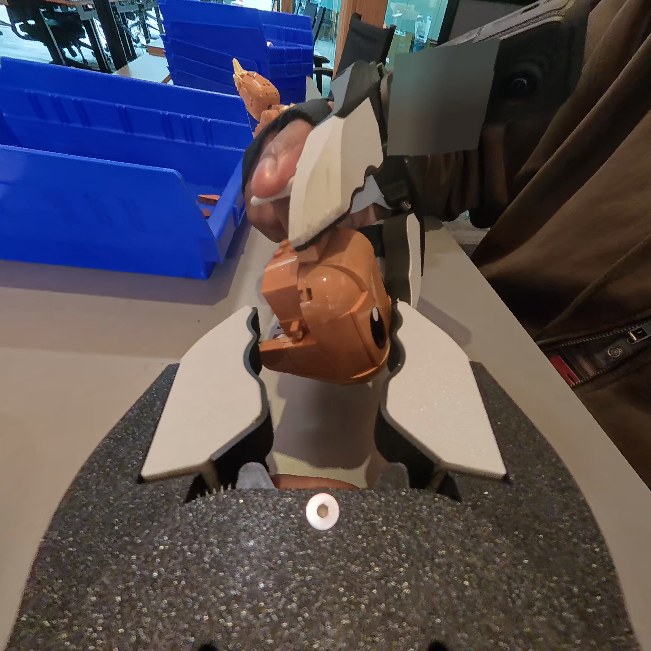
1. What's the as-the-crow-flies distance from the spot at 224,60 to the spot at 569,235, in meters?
0.772 m
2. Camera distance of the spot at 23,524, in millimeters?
132 mm
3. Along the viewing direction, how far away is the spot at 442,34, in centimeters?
65.6 cm
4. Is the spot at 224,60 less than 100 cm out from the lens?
yes
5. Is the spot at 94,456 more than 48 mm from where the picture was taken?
yes
